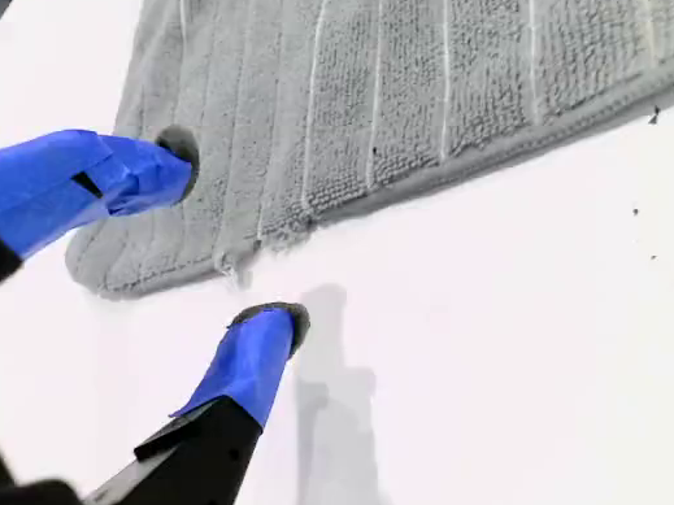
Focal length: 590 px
Q: distance between the surface at (x=303, y=348) and the towel at (x=431, y=56)? Answer in a sentence.
My estimate is 9.1 cm.
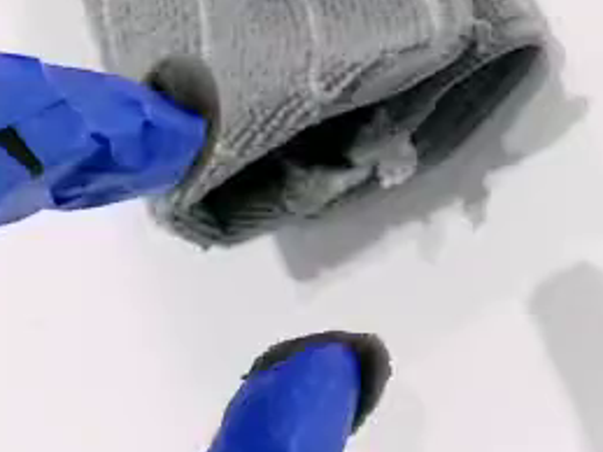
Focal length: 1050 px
Q: distance between the surface at (x=401, y=441) and the surface at (x=543, y=436)? Answer in a sentence.
My estimate is 4.2 cm.
